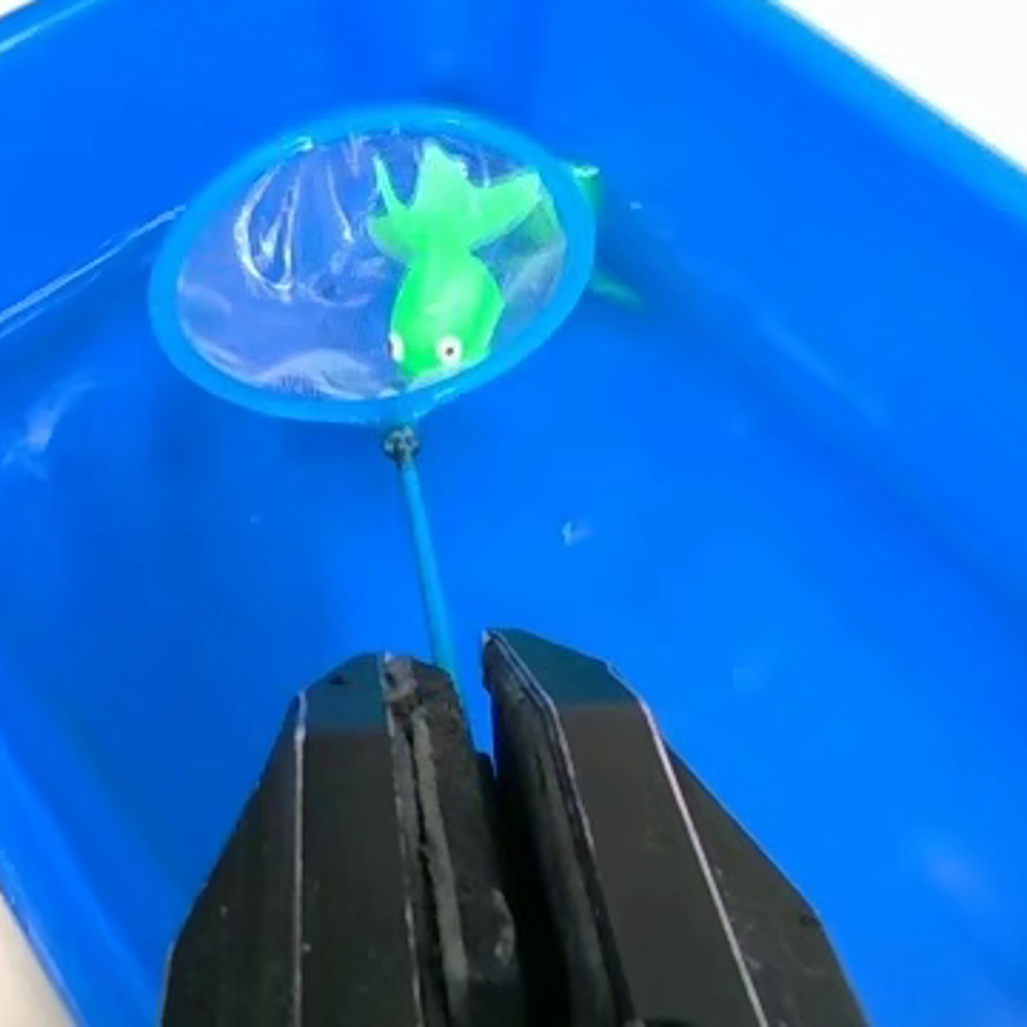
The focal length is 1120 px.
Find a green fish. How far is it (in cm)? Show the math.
Pixel: (446, 306)
Edge pixels: (402, 372), (463, 164)
Size in the image = sqrt((463 - 402)**2 + (372 - 164)**2) = 217 px
Physical size ~ 3.7 cm
Depth = focal length * physical size / size in the image = 1120 * 3.7 / 217 = 19.1 cm
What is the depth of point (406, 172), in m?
0.19
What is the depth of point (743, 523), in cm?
20.6
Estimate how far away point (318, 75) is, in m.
0.24
